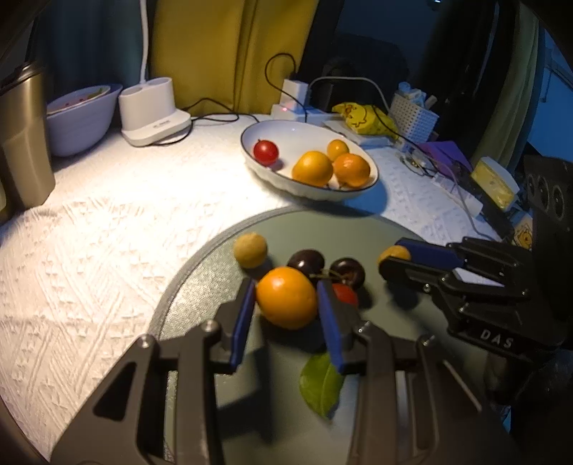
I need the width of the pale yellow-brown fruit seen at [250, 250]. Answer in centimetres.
2.4 cm
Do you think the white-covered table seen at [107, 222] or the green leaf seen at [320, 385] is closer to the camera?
The green leaf
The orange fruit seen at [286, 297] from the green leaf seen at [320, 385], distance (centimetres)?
6.0 cm
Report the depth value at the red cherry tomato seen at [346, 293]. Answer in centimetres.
12.5 cm
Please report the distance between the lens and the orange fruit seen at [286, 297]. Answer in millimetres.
110 mm
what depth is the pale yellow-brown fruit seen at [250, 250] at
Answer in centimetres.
14.3 cm
